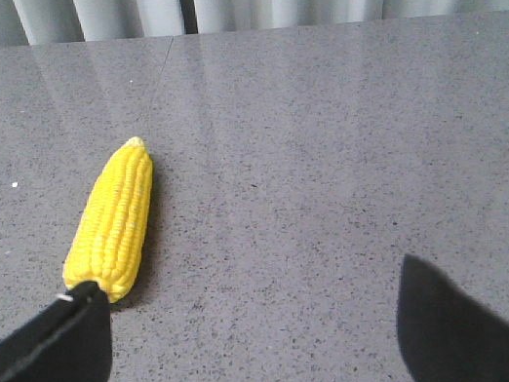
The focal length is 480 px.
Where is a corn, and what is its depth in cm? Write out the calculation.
Position in the image: (106, 248)
Opposite edges: (86, 207), (145, 226)
Apparent size = √((145 − 86)² + (226 − 207)²) = 62 px
True size ≈ 4.6 cm
Depth = focal length × true size ÷ apparent size = 480 × 4.6 ÷ 62 = 35.6 cm
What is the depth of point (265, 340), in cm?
31.6
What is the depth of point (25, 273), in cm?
37.8
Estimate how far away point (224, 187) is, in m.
0.439
